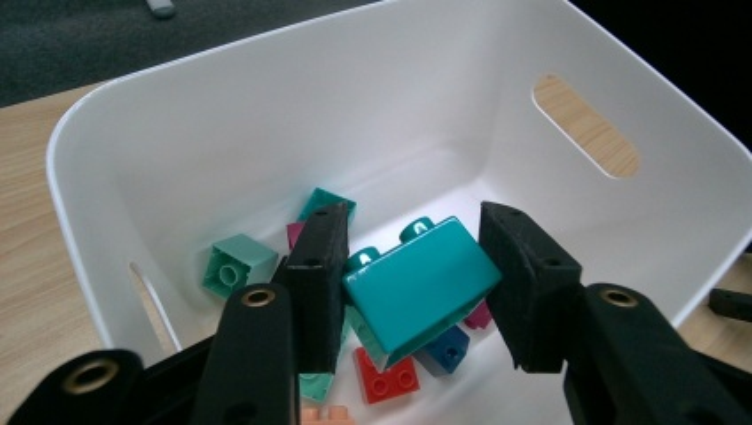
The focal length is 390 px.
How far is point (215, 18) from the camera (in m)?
1.258
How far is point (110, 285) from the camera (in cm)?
12.0
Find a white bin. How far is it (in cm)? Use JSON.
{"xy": [366, 103], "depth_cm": 24.0}
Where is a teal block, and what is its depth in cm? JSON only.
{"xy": [242, 266], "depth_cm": 23.7}
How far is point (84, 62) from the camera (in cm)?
109.0
